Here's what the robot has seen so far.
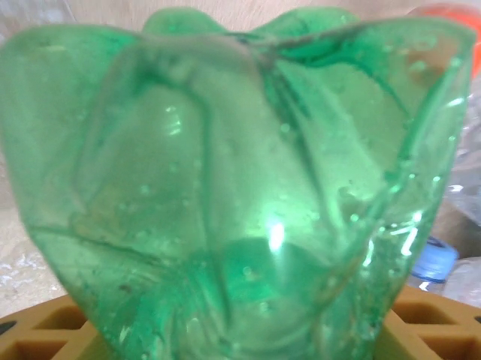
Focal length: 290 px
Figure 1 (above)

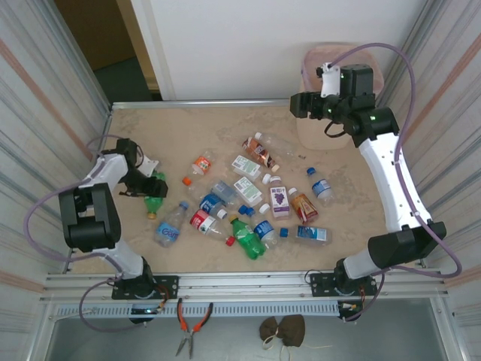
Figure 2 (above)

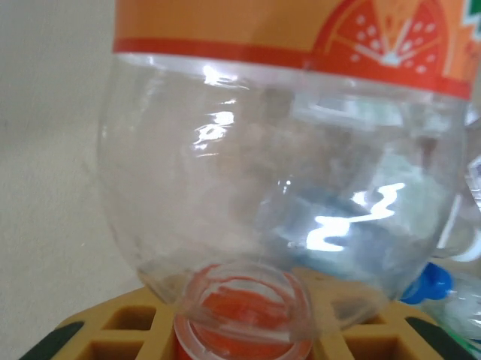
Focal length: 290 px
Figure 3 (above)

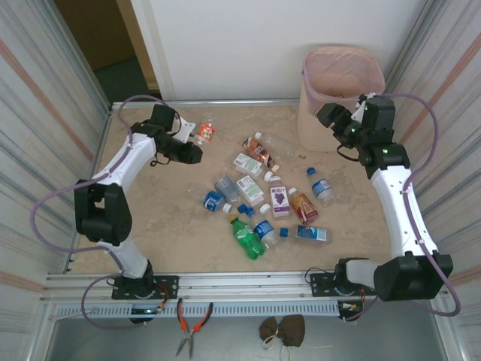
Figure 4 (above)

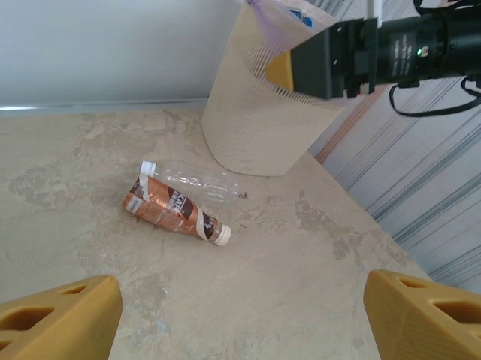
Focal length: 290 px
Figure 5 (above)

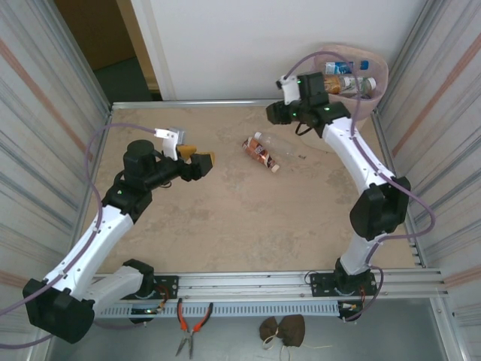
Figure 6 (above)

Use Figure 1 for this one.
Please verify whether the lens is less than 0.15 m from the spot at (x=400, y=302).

Yep

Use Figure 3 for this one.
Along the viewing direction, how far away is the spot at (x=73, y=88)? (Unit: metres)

0.199

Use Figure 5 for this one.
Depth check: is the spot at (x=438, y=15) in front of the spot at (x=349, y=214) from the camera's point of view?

Yep

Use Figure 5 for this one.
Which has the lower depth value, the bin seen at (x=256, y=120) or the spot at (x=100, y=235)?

spot at (x=100, y=235)

